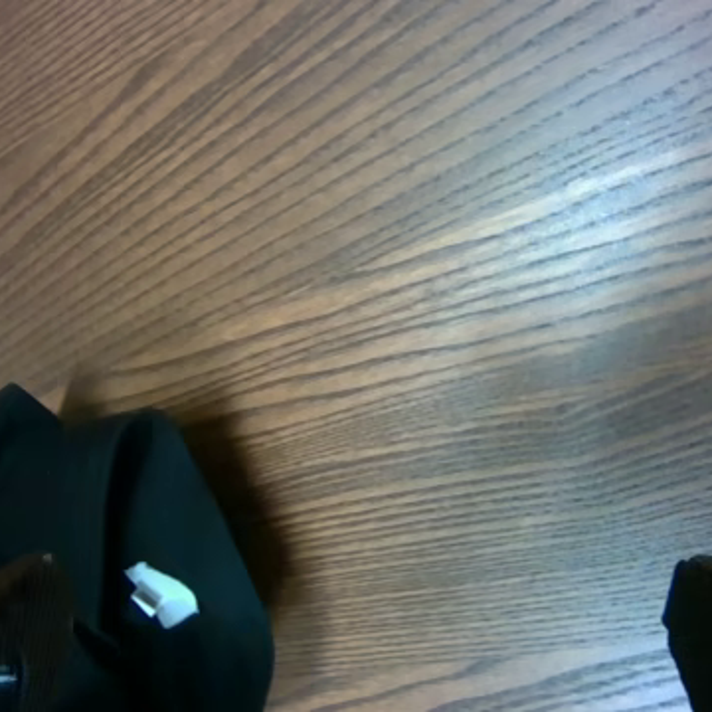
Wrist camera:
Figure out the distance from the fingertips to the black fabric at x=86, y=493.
Estimated at 203mm.
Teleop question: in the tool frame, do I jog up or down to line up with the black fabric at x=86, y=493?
Move down.
